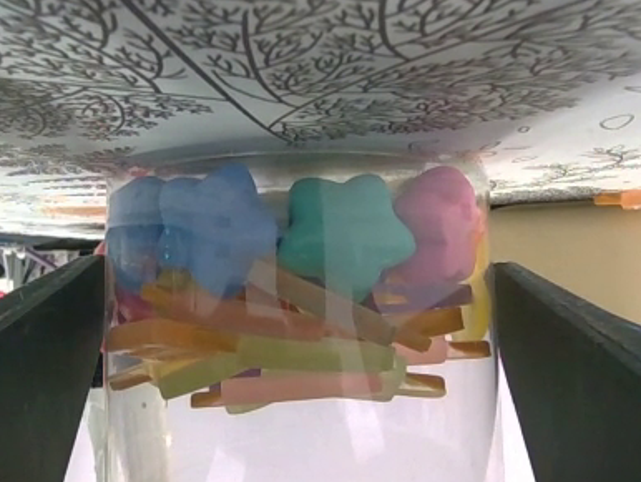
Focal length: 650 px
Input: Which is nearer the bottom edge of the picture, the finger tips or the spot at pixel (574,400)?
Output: The spot at pixel (574,400).
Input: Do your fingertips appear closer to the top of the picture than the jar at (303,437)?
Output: Yes.
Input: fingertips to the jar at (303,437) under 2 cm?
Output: No.
